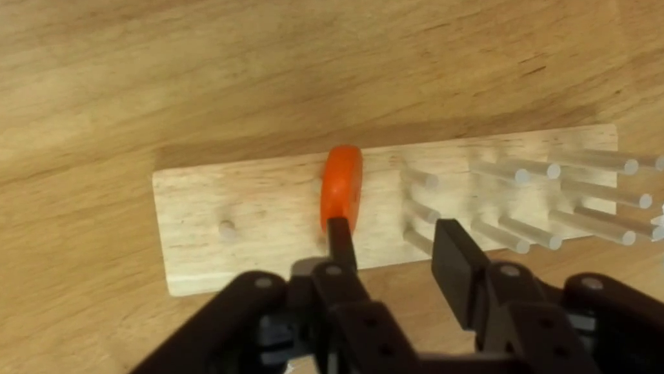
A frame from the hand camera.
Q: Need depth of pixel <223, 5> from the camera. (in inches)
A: The depth is 7.7 in.
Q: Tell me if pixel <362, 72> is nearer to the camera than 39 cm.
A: Yes
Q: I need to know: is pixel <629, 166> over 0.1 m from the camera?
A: Yes
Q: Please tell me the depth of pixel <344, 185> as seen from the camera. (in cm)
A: 17.3 cm, roughly.
